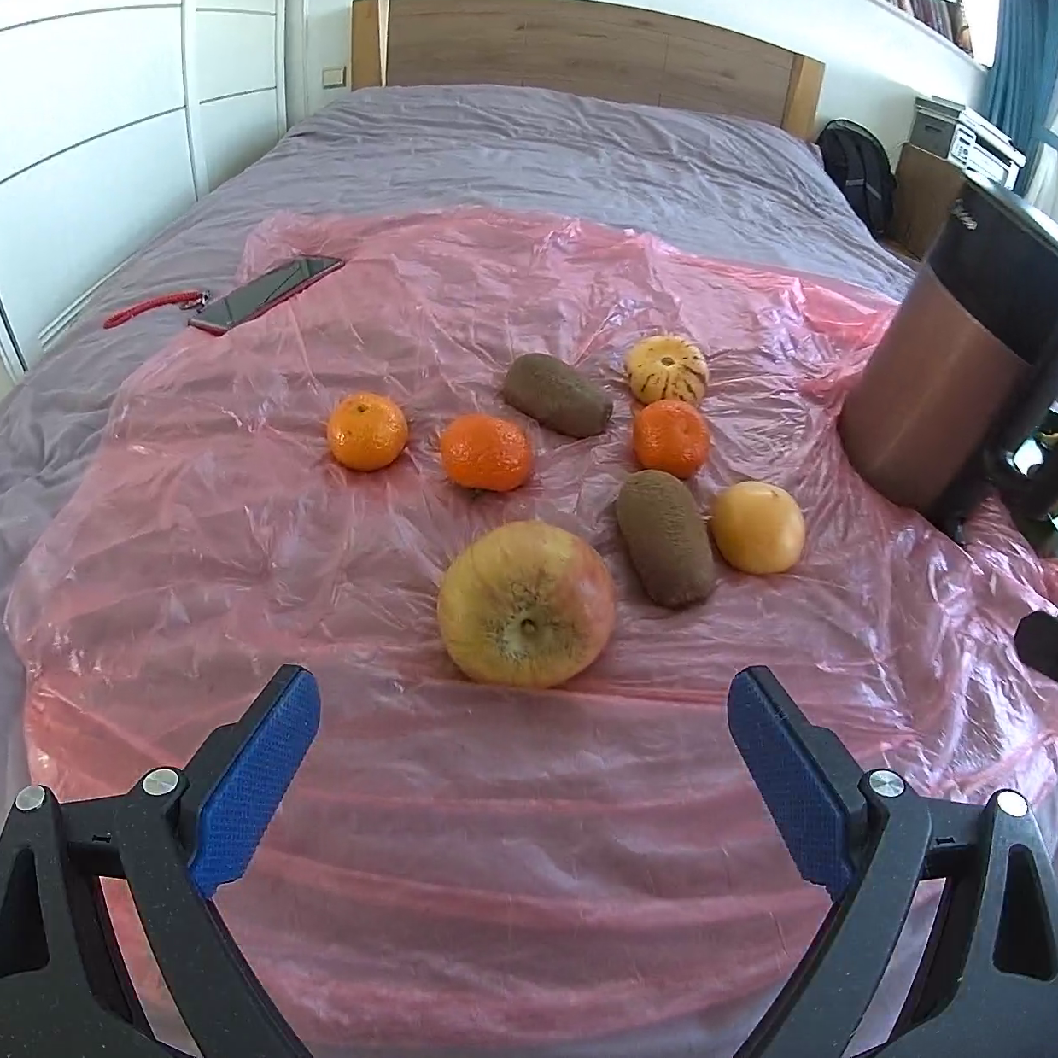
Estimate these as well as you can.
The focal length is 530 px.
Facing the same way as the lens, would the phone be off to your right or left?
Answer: left
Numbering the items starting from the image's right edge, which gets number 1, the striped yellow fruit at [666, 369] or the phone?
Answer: the striped yellow fruit
